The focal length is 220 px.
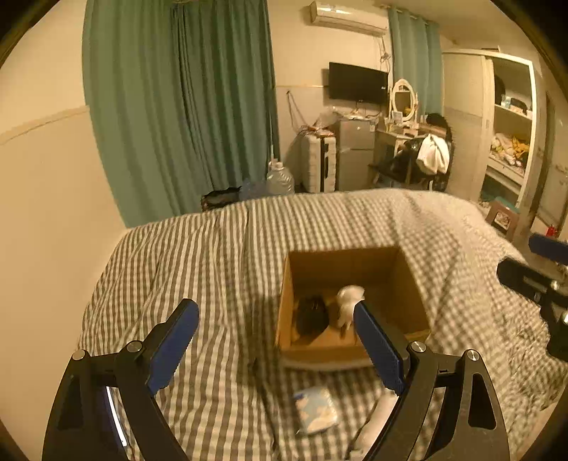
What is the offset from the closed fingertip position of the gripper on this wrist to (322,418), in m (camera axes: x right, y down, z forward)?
(0.058, 0.222, 0.096)

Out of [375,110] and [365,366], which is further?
[375,110]

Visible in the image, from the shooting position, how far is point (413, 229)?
0.52m

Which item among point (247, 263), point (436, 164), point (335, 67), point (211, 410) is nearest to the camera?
point (211, 410)

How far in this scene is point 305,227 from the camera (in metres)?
0.57

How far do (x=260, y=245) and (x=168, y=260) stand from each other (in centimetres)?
23.4

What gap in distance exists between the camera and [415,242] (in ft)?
1.57

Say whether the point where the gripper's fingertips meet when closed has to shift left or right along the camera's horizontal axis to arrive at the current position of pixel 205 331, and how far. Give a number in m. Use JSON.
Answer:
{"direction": "left", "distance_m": 0.128}

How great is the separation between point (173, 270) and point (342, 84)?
7.559 ft

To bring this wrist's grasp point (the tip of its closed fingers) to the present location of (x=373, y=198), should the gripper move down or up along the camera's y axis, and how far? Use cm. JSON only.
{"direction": "up", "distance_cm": 16.3}

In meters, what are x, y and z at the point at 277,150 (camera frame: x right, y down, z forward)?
(-0.043, -0.889, 2.094)

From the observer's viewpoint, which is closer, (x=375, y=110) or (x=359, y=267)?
(x=359, y=267)

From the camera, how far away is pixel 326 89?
1828mm

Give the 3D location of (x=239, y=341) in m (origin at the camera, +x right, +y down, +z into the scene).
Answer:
(-0.072, 0.175, 0.336)

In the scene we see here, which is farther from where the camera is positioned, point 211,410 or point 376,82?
point 376,82

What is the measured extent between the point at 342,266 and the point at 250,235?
0.869 feet

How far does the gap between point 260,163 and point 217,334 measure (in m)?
2.01

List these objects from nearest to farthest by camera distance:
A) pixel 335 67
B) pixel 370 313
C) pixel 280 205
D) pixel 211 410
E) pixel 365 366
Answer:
1. pixel 370 313
2. pixel 211 410
3. pixel 365 366
4. pixel 280 205
5. pixel 335 67

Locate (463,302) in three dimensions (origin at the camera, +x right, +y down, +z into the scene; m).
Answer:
(0.351, 0.124, 0.295)

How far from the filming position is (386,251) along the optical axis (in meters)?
0.36

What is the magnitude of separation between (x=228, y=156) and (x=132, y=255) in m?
1.76

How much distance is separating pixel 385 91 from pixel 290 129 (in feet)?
3.95

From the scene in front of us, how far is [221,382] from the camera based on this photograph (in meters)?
0.25

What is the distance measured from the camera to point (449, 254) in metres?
0.41

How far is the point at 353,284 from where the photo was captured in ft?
1.36

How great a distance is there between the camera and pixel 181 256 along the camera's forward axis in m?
0.49

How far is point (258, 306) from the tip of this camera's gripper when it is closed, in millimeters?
289
